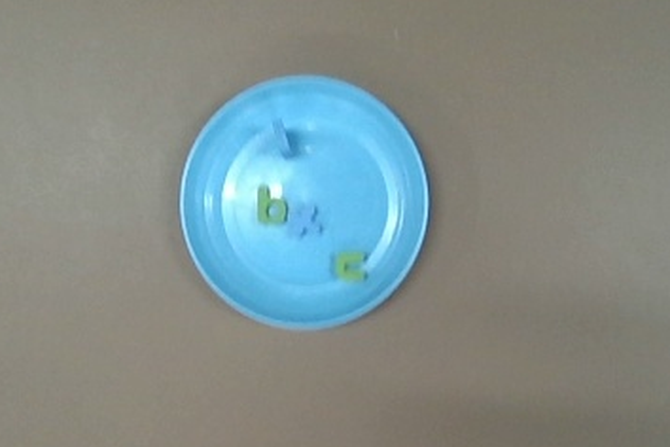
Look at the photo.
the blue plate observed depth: 60.8 centimeters
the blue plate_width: 19.8 centimeters
